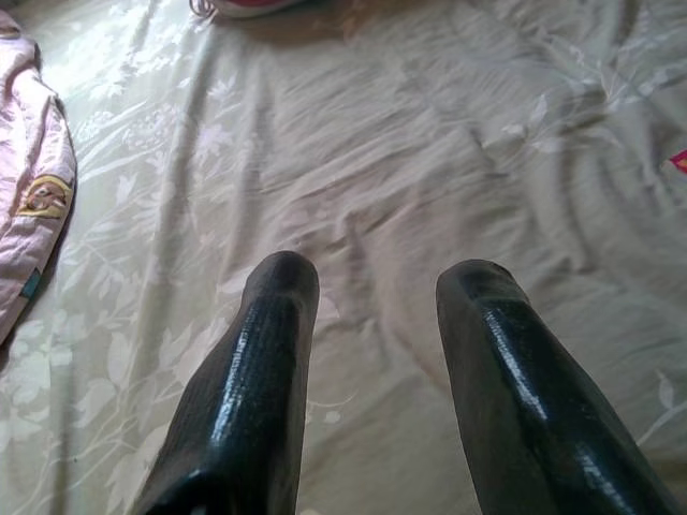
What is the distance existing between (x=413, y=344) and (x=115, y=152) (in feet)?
1.484

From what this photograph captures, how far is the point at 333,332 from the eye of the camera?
31.0 centimetres

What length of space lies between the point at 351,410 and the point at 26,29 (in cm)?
109.0

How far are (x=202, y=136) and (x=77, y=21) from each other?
0.597 metres

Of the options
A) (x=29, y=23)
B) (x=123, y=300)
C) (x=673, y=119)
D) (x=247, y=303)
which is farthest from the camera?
(x=29, y=23)

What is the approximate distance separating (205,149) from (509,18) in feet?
1.201

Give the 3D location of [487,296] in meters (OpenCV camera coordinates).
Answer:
(0.026, 0.007, 0.078)

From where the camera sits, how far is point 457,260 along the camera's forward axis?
31.2 cm

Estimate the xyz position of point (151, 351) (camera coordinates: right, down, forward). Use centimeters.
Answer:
(-15.4, 7.5, 34.2)

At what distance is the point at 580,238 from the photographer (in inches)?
11.61

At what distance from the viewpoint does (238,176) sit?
438 millimetres

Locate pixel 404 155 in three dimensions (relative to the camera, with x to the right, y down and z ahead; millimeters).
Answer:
(54, -93, 388)

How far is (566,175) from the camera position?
32.4cm

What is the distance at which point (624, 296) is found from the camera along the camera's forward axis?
0.266 m

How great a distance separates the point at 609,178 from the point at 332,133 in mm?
252

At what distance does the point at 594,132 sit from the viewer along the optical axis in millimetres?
338

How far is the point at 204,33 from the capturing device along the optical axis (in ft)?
2.126

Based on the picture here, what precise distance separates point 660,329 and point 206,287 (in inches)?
12.75

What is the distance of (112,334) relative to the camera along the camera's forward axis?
14.33 inches

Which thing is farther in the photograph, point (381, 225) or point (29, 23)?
point (29, 23)

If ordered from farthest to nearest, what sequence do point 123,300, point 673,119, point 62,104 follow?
point 62,104 > point 123,300 > point 673,119

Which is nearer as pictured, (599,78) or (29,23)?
(599,78)

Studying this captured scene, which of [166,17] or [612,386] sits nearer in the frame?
[612,386]
